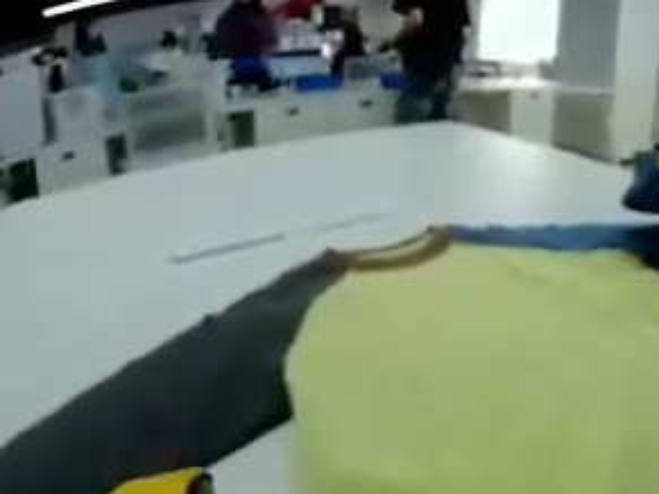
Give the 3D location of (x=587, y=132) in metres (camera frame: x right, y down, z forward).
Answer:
(2.225, -1.065, 3.746)

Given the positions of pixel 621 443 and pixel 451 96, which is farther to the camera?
pixel 451 96

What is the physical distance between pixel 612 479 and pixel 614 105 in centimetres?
439.7

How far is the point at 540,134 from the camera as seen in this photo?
3.02 metres

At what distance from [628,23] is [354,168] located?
4.12 m

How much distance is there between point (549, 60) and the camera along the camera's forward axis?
14.468ft

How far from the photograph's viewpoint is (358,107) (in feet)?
8.27

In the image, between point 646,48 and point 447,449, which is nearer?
point 447,449

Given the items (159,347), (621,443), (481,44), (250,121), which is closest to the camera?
(621,443)

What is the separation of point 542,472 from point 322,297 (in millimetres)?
226

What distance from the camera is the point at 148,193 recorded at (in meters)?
0.81

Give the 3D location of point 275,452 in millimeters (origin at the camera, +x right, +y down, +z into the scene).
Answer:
(-36, 109, 249)

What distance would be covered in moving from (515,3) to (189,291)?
5.65 meters

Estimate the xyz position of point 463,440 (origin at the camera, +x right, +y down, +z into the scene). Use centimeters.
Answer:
(6.5, 10.1, 23.0)

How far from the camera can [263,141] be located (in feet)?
7.86

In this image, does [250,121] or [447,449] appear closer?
[447,449]

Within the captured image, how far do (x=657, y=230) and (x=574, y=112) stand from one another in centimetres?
396.7

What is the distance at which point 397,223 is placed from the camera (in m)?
0.55

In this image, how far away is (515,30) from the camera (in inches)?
189.92

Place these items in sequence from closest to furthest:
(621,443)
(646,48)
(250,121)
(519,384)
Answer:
(621,443)
(519,384)
(250,121)
(646,48)

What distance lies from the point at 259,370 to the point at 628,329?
0.862ft

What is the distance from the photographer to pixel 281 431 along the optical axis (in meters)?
0.26

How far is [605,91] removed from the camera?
11.020 ft
